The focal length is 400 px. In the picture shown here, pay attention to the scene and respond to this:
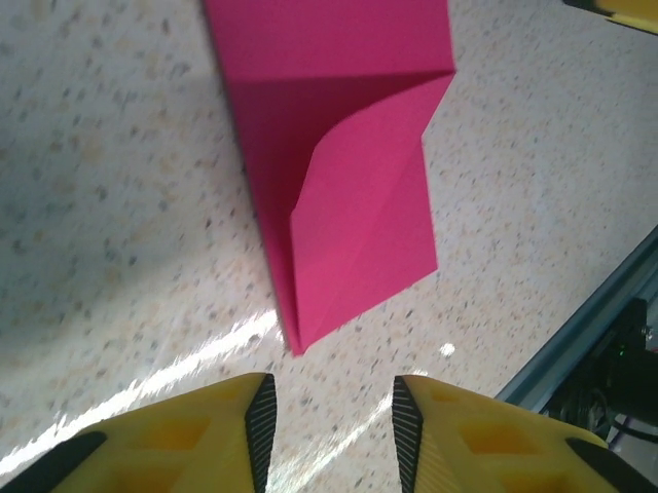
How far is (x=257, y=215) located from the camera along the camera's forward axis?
144 millimetres

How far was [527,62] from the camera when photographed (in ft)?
0.786

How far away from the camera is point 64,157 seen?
107 millimetres

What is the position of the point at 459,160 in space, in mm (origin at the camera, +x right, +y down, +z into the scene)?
(68, -45, 210)

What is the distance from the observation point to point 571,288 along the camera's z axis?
1.048ft

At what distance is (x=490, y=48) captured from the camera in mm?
215

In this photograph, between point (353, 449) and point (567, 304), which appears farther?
point (567, 304)

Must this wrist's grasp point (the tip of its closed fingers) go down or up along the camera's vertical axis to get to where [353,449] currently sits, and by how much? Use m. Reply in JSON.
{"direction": "down", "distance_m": 0.063}

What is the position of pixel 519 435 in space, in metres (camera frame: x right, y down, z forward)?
(0.031, 0.031, 0.065)

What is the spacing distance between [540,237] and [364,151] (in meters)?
0.175

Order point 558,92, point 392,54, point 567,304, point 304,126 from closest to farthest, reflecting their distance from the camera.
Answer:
point 304,126
point 392,54
point 558,92
point 567,304

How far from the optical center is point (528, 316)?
0.281 m

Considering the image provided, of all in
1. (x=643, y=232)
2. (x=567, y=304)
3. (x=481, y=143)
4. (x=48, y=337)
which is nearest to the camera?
(x=48, y=337)

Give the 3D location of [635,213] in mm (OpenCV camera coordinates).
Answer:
(305, -33, 393)

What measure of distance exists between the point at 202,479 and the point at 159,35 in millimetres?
118

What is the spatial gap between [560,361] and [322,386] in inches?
10.14

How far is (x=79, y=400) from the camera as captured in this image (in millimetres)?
116

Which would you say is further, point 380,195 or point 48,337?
point 380,195

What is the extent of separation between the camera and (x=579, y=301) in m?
0.334

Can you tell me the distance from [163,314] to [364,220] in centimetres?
8.8

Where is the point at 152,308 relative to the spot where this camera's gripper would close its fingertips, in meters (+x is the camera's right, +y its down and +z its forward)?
(-0.057, -0.014, 0.033)

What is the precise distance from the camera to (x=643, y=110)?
14.50 inches

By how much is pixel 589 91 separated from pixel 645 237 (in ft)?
0.739

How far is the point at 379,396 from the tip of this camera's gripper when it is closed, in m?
0.113

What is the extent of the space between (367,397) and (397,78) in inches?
5.82

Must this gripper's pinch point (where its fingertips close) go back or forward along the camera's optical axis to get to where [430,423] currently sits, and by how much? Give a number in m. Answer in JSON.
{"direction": "back", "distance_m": 0.026}

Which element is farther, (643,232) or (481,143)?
(643,232)
